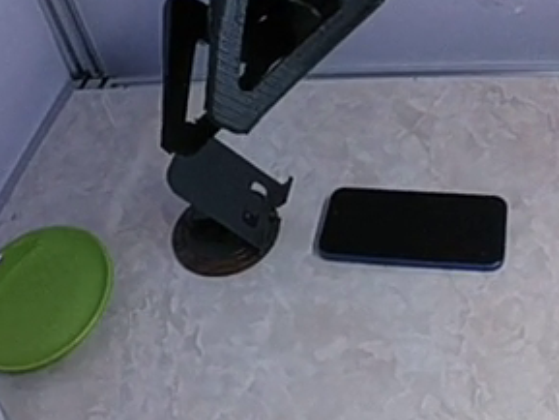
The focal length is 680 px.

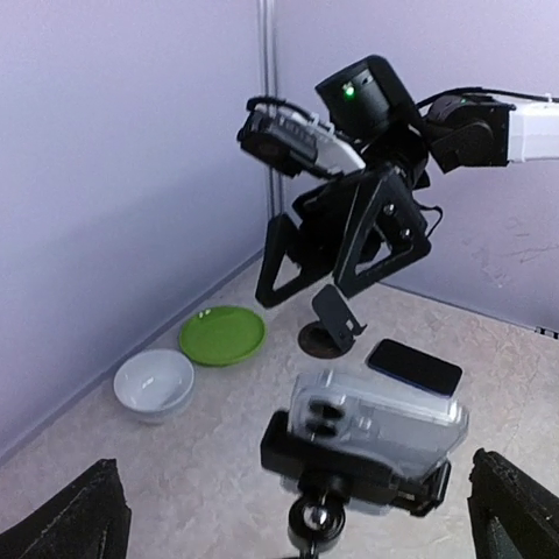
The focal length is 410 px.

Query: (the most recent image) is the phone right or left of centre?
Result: right
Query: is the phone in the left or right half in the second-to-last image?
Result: right
